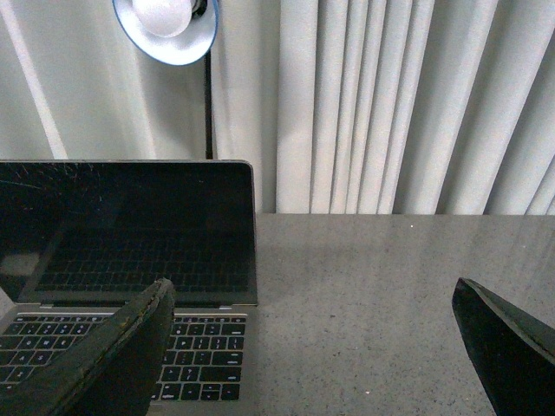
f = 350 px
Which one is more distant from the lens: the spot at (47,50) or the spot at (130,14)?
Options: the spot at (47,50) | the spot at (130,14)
the spot at (47,50)

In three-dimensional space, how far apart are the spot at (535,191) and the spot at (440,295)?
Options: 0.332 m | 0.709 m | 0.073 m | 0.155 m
0.332 m

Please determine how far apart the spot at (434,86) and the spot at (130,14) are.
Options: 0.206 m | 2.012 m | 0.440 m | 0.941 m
0.440 m

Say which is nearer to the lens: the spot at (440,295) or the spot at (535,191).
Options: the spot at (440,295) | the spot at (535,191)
the spot at (440,295)

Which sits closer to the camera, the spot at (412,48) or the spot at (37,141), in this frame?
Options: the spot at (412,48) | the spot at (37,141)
the spot at (412,48)

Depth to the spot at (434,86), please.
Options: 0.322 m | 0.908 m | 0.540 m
0.540 m

